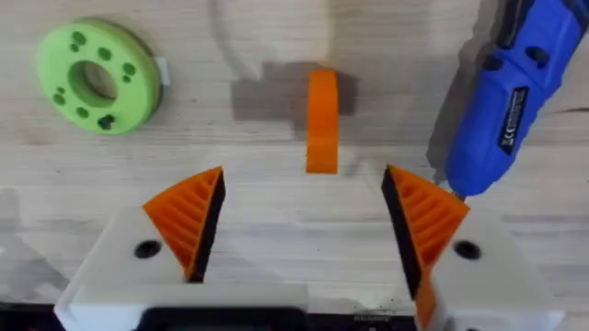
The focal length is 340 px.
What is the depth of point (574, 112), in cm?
27.2
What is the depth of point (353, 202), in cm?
33.1
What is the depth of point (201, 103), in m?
0.28
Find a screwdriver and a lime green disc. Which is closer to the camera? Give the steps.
Screwdriver: pixel (543, 23), depth: about 20.7 cm
Lime green disc: pixel (86, 41), depth: about 24.3 cm
Depths: 20.7 < 24.3
Closer to the camera: screwdriver
